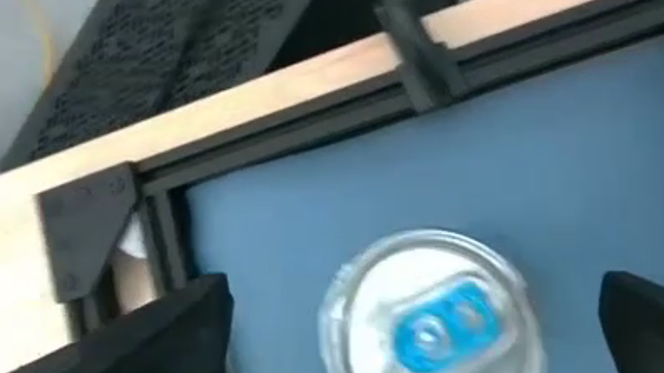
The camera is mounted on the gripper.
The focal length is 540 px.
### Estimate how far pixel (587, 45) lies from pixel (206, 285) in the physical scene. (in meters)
0.210

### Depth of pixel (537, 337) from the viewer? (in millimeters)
236

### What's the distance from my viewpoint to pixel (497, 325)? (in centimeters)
23.9

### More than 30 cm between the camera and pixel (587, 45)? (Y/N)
N

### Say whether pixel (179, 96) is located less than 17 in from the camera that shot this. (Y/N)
N

